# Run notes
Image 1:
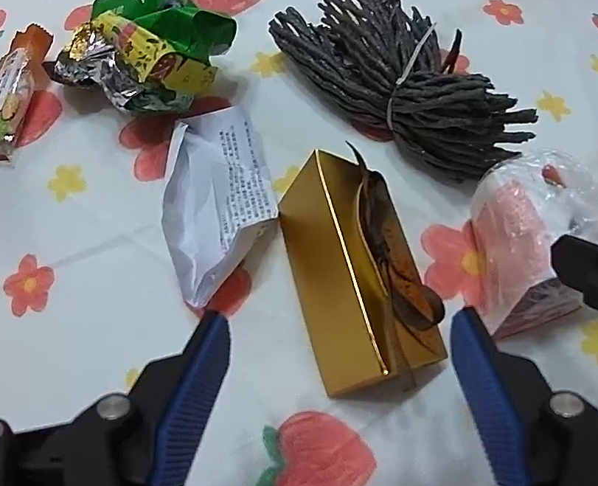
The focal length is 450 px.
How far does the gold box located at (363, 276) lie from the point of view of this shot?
0.166 m
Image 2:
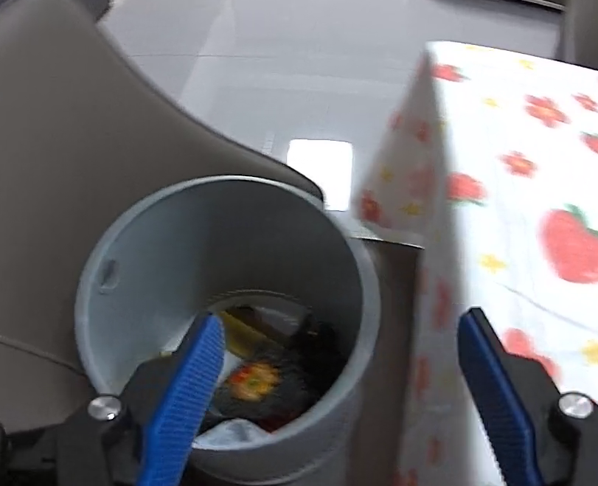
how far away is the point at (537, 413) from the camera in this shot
0.075 m
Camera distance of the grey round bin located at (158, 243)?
0.405 m
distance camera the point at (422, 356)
0.415 m
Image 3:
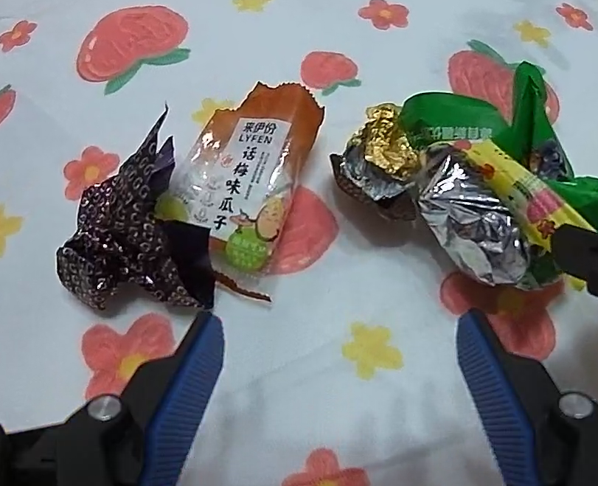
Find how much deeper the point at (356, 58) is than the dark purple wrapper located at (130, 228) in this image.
0.096 m
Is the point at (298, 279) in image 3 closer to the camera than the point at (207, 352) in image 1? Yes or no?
no
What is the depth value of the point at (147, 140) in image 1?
0.249 m
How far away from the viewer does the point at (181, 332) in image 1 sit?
0.206 m
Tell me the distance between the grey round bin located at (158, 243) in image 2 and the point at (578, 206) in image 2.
0.384 m
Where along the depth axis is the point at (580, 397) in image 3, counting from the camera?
0.073 m
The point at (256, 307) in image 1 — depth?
0.210 m
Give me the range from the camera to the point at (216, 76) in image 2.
1.615 m
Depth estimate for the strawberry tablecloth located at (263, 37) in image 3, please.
0.261 m
